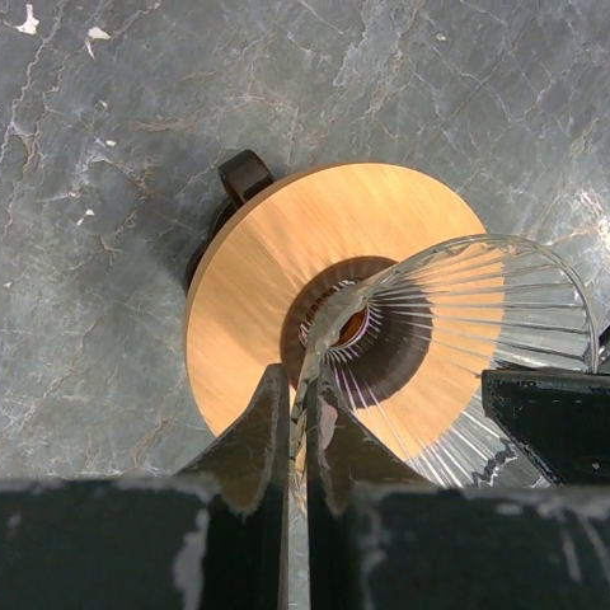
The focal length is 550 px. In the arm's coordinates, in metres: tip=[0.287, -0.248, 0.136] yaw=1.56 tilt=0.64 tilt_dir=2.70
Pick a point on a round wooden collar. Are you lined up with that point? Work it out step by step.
Round wooden collar: at (351, 210)
Where the gripper would land, going straight down: (268, 333)
Error right in the picture ≈ 0.029 m
Error up in the picture ≈ 0.039 m
Picture right, in the arm's axes = (cos(yaw), sin(yaw)) = (cos(1.56), sin(1.56)) = (0.011, 1.000)
Picture up, in the arm's axes = (-sin(yaw), cos(yaw)) = (-1.000, 0.011)
Move = error right * picture right + error up * picture up = 0.029 * (0.011, 1.000) + 0.039 * (-1.000, 0.011) = (-0.039, 0.029) m
Goal = tip + move = (0.287, -0.248) + (-0.039, 0.029) = (0.248, -0.219) m
Distance to move = sqrt((-0.039)^2 + 0.029^2) = 0.049 m
Lined up (within 0.02 m)? 0.049 >= 0.02, so no
